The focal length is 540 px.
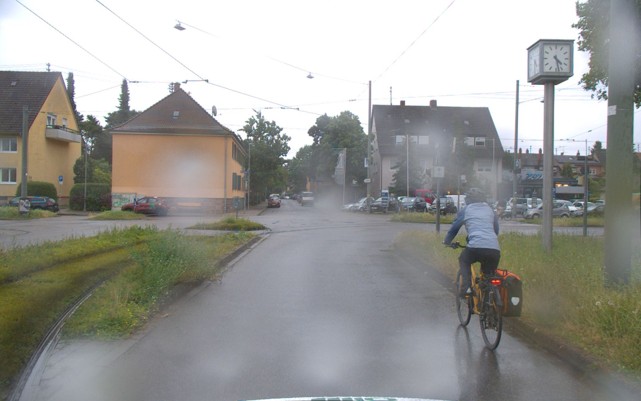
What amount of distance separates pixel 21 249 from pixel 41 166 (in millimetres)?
45819

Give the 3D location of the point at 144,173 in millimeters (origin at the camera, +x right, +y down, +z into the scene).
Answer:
(-15922, -2011, 47343)

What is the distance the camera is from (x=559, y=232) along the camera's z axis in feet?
48.5

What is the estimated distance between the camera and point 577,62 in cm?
1216

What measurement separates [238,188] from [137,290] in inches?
1925

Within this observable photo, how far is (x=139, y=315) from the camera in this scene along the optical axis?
635 cm

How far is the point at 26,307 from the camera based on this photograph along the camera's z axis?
22.2 feet

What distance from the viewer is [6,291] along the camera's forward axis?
7.94 meters

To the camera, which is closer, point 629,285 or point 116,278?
point 629,285

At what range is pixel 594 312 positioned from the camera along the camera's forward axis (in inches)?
215

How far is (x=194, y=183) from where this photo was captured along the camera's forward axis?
157ft

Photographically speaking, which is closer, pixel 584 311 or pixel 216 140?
pixel 584 311

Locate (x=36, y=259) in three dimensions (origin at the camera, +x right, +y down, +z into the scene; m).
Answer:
(-6.08, 1.25, 11.35)

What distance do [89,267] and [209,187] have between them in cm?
3771

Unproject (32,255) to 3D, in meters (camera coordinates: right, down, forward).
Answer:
(-6.27, 1.19, 11.53)

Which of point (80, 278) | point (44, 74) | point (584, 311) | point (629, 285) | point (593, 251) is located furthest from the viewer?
point (44, 74)

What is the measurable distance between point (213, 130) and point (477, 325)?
146 ft

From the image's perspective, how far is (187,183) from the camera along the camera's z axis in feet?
156

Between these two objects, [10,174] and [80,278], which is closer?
[80,278]

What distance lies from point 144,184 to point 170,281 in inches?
1673

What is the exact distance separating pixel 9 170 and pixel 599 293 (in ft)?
181

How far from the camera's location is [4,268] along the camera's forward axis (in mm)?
10003

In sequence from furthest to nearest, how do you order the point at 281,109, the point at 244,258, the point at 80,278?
the point at 281,109
the point at 244,258
the point at 80,278
